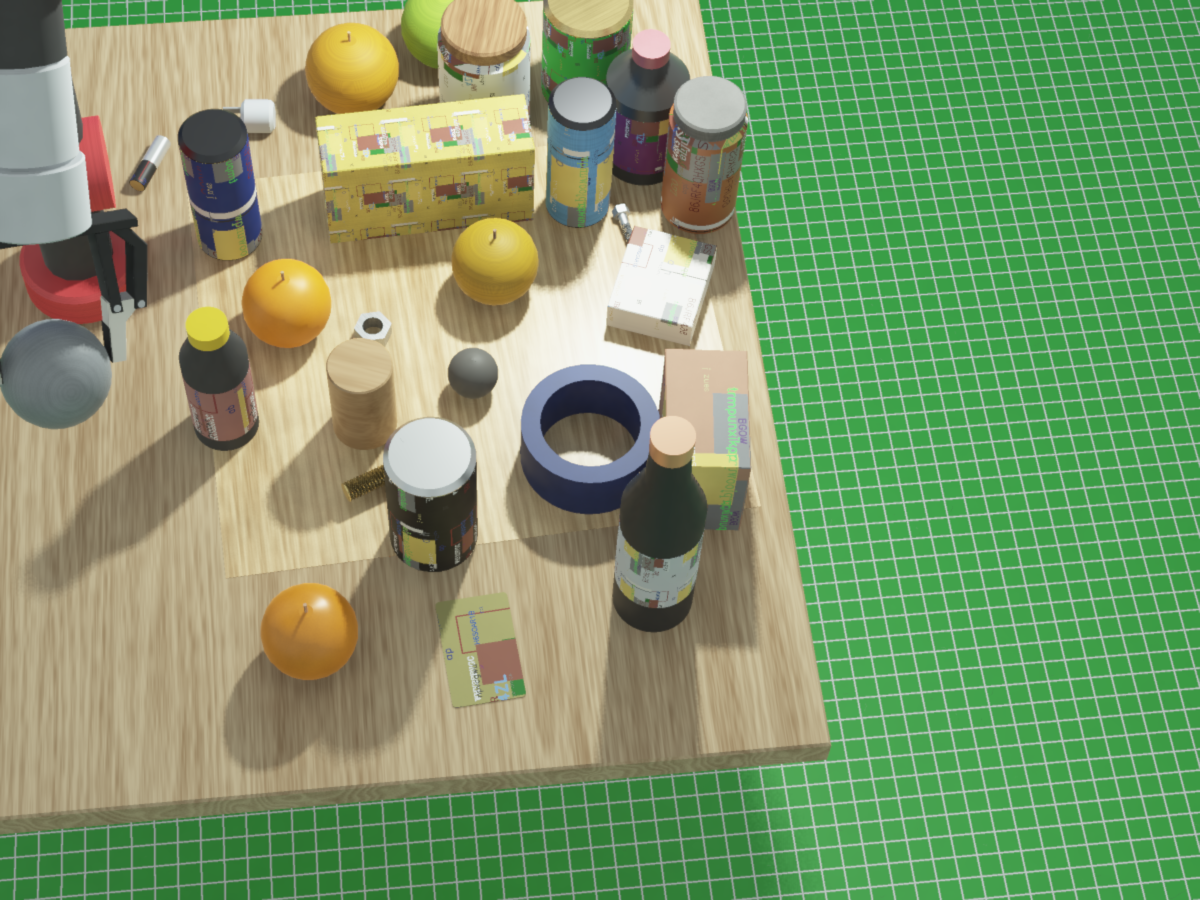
Query: Tell me the distance between the camera and the can at pixel x=431, y=493. I need it in centimeters. Just the number.
Result: 155
Query: Looking at this photo, would you say the spot at x=122, y=234 is nearer to the camera than the battery at pixel x=150, y=163?
Result: Yes.
Query: Is the ball at pixel x=473, y=373 at less than 70 cm from the camera?
Result: No.
Query: For my depth test, please say which of the spot at x=661, y=296 and the spot at x=1080, y=425 is the farther object.
Result: spot at x=1080, y=425
Query: Judge whether the spot at x=789, y=434 lies more than 100 cm away from the camera.
Result: Yes.
Query: depth check: the spot at x=999, y=218 vs the spot at x=669, y=307, which is farther
Result: spot at x=999, y=218
Query: What's the camera depth reading for the jar at pixel x=483, y=51? I need it in centimeters. Just the number.
Result: 175
Query: Please estimate how far the can at pixel x=431, y=493 lies from the ball at pixel x=473, y=373. I need it in centimeters. Just the number.
Result: 18
